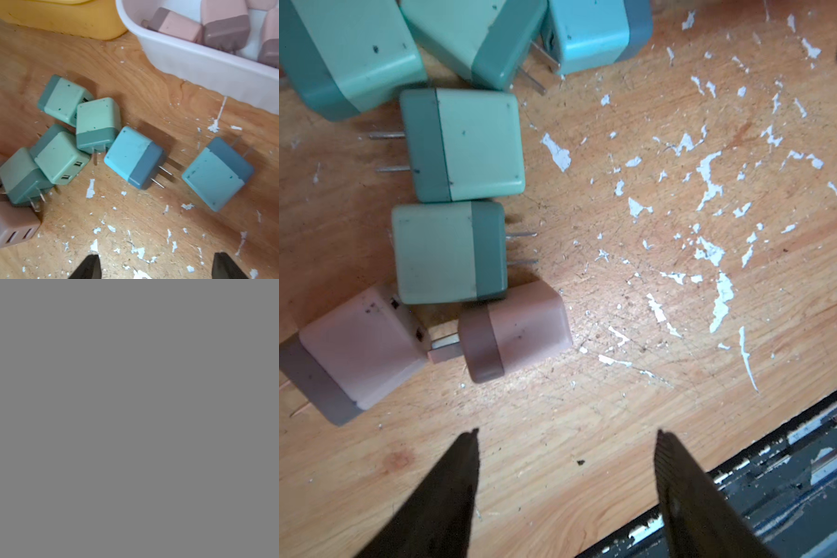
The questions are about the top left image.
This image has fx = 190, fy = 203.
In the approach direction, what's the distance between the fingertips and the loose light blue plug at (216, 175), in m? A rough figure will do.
0.07m
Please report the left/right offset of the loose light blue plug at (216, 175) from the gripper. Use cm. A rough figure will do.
right: 5cm
